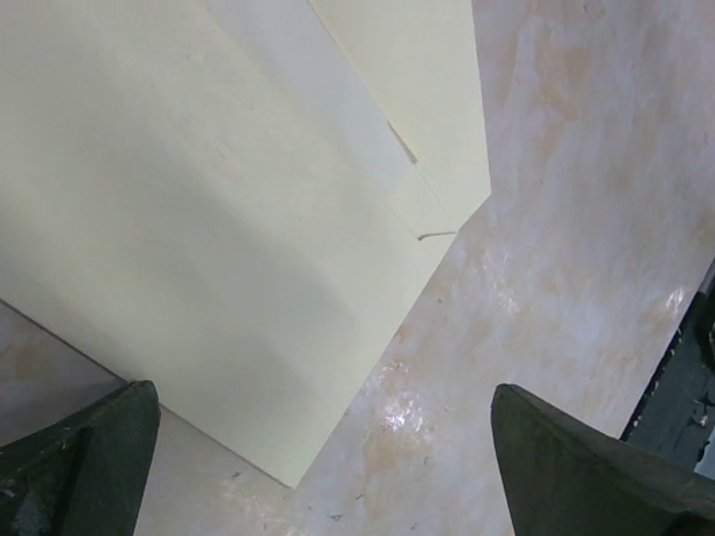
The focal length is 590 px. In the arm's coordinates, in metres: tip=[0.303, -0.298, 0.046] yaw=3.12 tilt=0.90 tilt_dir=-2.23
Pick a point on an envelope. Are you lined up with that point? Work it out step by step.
Envelope: at (142, 203)
Going straight down, the gripper lands at: (255, 374)
Offset right in the image ≈ -0.033 m
Offset up in the image ≈ 0.049 m
Image right, in the arm's axes = (cos(yaw), sin(yaw)) = (cos(3.12), sin(3.12)) = (-1.000, 0.022)
Image up, in the arm's axes = (-sin(yaw), cos(yaw)) = (-0.022, -1.000)
Move = offset right × image right + offset up × image up = -0.033 × (-1.000, 0.022) + 0.049 × (-0.022, -1.000) = (0.032, -0.050) m
Target = tip + move = (0.303, -0.298) + (0.032, -0.050) = (0.335, -0.348) m
Distance to move = √(0.032² + (-0.050)²) = 0.059 m
Lined up (within 0.02 m)? 0.059 ≥ 0.02, so no
